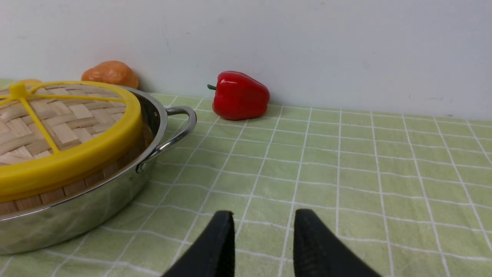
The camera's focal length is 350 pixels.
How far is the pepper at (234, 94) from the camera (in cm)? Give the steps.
True size: about 8.8 cm
Endpoints: (213, 98), (268, 90)
Size in pixels = sqrt((268 - 213)^2 + (98 - 90)^2) = 56 px
Distance = focal length * true size / size in pixels = 350 * 8.8 / 56 = 55.0 cm
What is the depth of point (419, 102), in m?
0.56
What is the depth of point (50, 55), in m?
0.66
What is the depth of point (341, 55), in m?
0.54
